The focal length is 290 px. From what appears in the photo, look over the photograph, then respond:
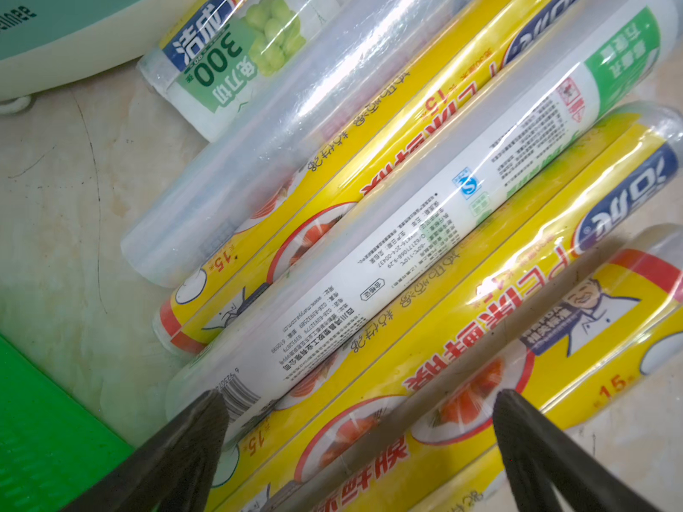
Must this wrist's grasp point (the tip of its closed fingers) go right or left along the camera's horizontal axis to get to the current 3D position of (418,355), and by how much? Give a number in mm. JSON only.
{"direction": "right", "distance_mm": 30}

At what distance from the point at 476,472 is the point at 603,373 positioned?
0.064 meters

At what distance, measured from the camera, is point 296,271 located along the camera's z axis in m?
0.144

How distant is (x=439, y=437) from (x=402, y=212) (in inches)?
3.75

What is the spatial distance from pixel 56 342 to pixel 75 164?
135mm

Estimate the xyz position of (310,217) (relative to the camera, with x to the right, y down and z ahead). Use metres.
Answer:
(-0.016, -0.019, 0.152)

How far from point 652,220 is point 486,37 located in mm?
124

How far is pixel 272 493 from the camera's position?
144 millimetres

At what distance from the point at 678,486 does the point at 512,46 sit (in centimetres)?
21.4

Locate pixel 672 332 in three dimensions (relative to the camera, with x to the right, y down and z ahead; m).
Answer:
(0.129, 0.028, 0.105)

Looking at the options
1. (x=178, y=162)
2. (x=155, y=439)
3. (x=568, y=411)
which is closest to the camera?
(x=155, y=439)

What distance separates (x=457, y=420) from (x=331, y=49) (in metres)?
0.182

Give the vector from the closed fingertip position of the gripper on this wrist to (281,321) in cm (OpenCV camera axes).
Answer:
(-3.3, -1.8, 4.2)

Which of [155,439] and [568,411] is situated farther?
[568,411]

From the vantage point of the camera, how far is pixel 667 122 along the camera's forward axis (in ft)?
0.366

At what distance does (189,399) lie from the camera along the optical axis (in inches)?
5.88

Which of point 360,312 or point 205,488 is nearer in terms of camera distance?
point 205,488

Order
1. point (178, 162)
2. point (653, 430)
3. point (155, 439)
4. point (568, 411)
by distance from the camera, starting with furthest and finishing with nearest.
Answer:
point (178, 162), point (653, 430), point (568, 411), point (155, 439)

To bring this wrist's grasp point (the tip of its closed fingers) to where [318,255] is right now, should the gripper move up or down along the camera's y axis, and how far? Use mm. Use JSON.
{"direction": "up", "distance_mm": 48}

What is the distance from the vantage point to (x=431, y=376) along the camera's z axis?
13.4cm

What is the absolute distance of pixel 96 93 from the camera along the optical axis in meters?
0.248

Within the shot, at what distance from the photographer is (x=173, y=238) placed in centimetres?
16.9

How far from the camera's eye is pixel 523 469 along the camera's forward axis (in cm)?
8.0

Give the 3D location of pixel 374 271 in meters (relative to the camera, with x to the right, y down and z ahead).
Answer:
(0.016, 0.006, 0.131)

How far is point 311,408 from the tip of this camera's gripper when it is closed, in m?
0.054

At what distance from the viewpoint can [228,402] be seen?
0.145m

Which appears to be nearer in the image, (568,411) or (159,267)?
(568,411)
